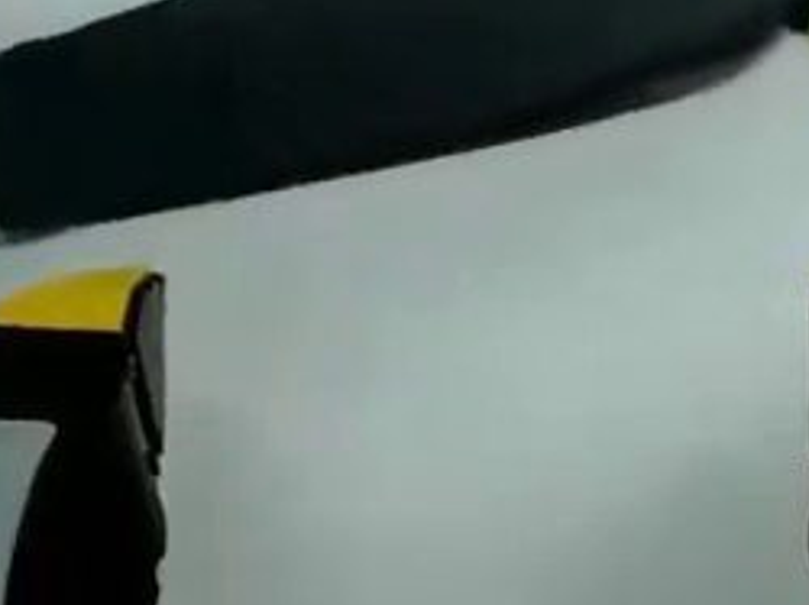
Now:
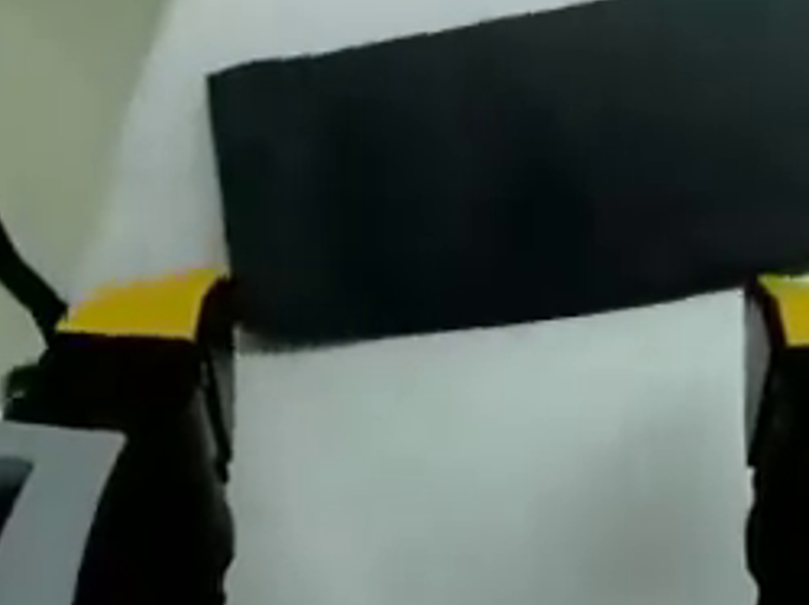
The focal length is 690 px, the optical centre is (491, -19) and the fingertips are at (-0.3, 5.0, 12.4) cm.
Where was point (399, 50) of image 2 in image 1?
[138, 16]
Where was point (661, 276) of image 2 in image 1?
[336, 165]
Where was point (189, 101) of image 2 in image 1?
out of view
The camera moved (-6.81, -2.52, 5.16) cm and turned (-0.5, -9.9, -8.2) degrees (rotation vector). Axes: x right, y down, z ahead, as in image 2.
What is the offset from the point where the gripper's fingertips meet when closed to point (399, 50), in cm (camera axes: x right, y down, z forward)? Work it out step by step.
Same point in image 1: (138, 16)
Lens distortion: too large to triangulate
Depth ≈ 20.5 cm
Right of the camera = (x - centre x) · depth / focal length = (399 - 491) · 20.5 / 690 = -2.7 cm
Down from the camera = (y - centre y) · depth / focal length = (50 - (-19)) · 20.5 / 690 = 2.0 cm
Offset = (right, down, depth) - fingertips = (-2.7, 2.0, 20.5) - (-0.3, 5.0, 12.4) = (-2.4, -3.0, 8.1) cm
Would the fingertips close on that exact spot? no
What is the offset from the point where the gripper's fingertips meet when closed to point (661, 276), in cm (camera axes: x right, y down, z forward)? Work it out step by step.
Same point in image 1: (336, 165)
Lens distortion: too large to triangulate
Depth ≈ 15.0 cm
Right of the camera ≈ 4.0 cm
Down from the camera ≈ 7.0 cm
Offset = (right, down, depth) - fingertips = (4.0, 7.0, 15.0) - (-0.3, 5.0, 12.4) = (4.3, 2.0, 2.6) cm
Would the fingertips close on that exact spot? no
